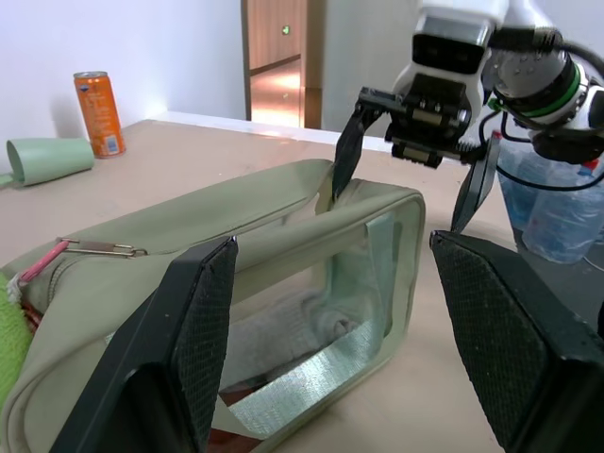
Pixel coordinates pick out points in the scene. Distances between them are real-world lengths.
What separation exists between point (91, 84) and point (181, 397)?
67.4cm

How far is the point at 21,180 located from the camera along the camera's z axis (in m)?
0.53

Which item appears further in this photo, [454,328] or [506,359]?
[454,328]

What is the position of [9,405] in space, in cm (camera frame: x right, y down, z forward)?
(-9.5, 5.9, 11.9)

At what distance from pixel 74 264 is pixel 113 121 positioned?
54.8cm

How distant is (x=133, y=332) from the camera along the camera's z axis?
2.49 inches

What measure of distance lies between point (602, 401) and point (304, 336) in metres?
0.22

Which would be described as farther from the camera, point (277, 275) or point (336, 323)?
point (336, 323)

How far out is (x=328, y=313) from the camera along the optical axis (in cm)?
28.2

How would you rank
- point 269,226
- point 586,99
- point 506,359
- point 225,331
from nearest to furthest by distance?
point 506,359 < point 225,331 < point 269,226 < point 586,99

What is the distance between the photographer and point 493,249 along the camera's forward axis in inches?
3.13

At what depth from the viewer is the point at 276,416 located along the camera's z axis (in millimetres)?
217

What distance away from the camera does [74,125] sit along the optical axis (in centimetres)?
67.6

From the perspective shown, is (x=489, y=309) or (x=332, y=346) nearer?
(x=489, y=309)

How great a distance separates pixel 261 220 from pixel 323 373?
0.11 metres

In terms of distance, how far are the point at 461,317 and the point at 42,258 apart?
18.5 centimetres

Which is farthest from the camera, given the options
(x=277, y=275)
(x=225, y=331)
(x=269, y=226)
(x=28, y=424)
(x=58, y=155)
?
(x=58, y=155)

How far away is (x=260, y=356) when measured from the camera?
0.25 m

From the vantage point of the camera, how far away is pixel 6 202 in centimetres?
51.0

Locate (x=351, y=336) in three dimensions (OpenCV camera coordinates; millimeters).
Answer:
(36, 81, 271)

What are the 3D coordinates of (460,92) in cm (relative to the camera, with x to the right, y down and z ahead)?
(9.8, -8.3, 23.1)

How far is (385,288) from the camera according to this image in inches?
10.03

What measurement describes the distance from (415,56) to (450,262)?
7.05 inches
